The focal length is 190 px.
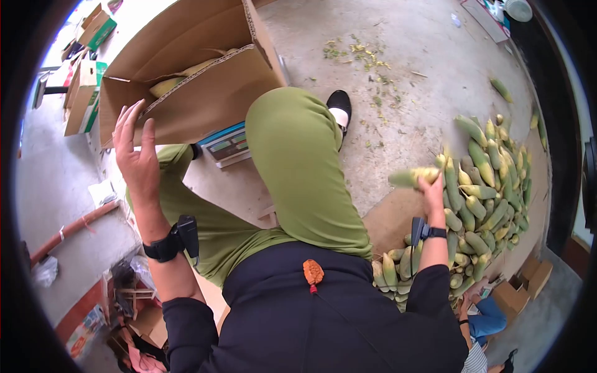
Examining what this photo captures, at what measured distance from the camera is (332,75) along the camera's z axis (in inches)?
23.18

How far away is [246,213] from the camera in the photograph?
0.733m

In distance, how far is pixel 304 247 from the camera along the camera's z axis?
1.049 feet

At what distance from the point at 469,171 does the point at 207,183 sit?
110.4 cm

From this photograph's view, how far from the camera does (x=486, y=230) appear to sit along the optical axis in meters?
0.532

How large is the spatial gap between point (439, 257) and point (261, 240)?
1.299ft

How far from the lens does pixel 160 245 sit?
0.208 meters

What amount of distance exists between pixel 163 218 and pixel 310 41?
717mm

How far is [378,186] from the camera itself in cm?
68.9

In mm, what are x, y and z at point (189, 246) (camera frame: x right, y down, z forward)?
(-193, 99, 260)

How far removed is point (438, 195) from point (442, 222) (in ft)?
0.244

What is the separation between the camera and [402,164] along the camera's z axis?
0.662m

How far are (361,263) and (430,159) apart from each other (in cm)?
56.9

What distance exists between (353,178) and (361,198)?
8.8 centimetres

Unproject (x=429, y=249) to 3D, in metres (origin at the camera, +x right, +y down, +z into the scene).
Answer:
(0.281, 0.145, 0.363)

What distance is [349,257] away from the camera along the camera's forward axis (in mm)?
328

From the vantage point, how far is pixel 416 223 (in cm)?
41.0

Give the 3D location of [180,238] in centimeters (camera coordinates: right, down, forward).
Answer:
(-20.1, 8.3, 24.5)

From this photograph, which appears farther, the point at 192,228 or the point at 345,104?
the point at 345,104
